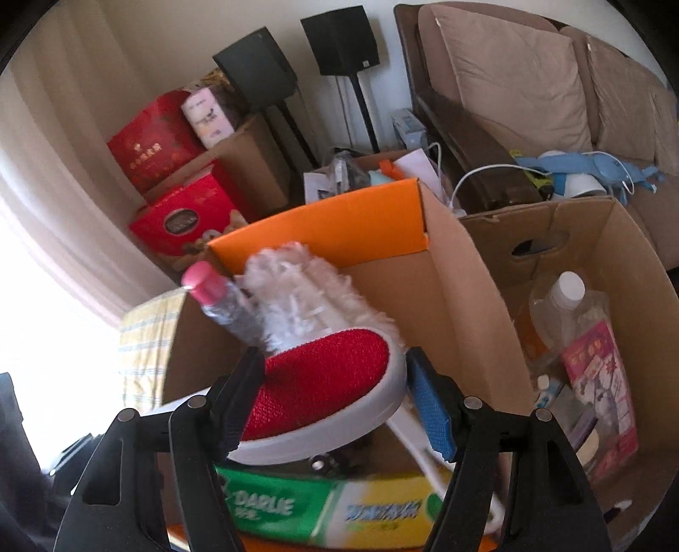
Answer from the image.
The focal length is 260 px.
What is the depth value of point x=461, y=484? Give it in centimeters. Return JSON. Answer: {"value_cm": 4}
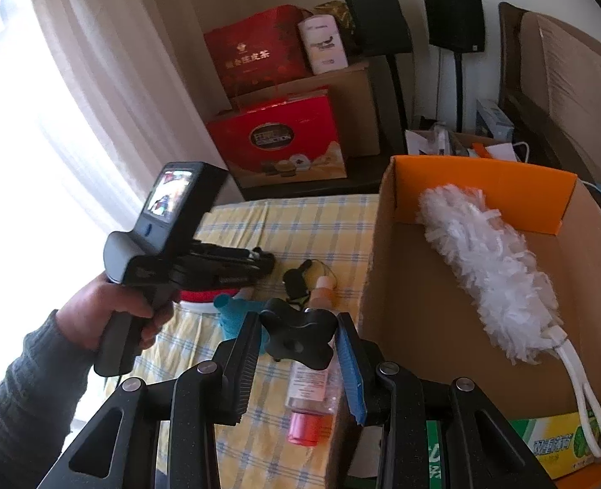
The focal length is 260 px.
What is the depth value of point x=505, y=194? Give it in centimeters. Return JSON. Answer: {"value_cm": 21}
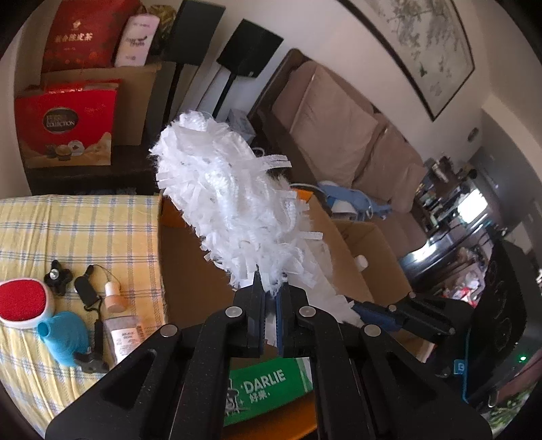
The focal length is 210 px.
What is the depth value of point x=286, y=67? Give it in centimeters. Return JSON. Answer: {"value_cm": 81}
